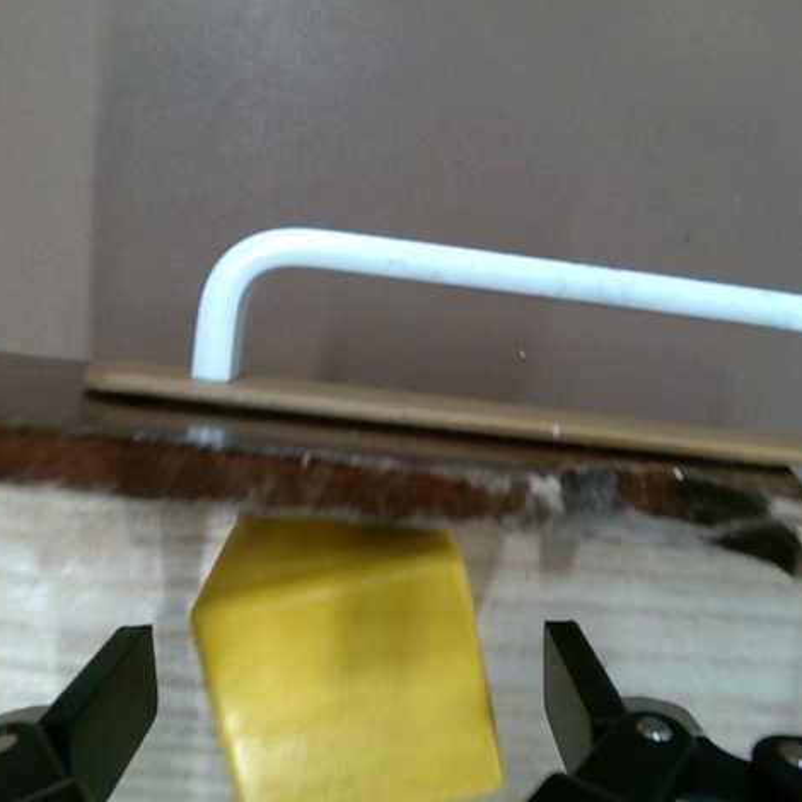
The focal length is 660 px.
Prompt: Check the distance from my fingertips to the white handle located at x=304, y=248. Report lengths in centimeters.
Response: 9.7 cm

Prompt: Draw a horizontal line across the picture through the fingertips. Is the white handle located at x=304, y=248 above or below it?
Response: Above

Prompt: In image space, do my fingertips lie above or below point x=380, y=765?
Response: Above

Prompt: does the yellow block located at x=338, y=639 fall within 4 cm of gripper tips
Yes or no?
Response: No

